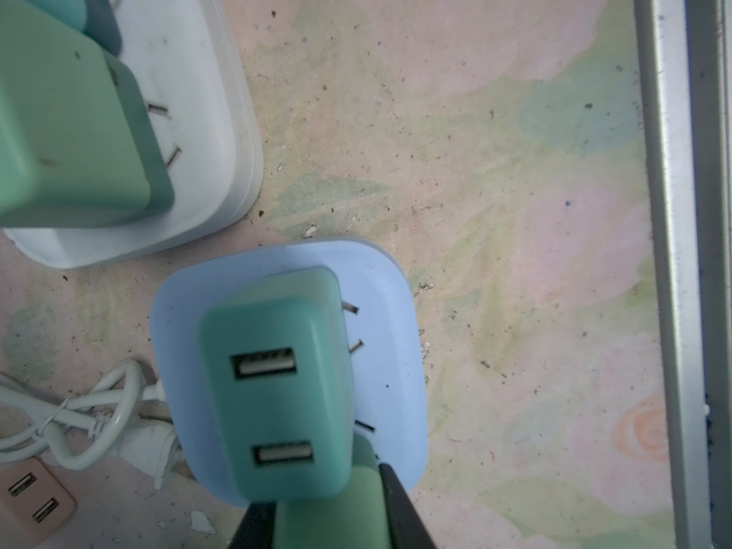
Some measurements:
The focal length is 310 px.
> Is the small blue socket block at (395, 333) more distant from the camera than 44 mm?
Yes.
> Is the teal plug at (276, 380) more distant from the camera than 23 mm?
Yes.
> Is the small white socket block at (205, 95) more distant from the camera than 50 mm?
Yes.
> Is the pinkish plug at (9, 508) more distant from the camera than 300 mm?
No.
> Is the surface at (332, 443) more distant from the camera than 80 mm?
No.
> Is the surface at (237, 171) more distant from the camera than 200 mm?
No.
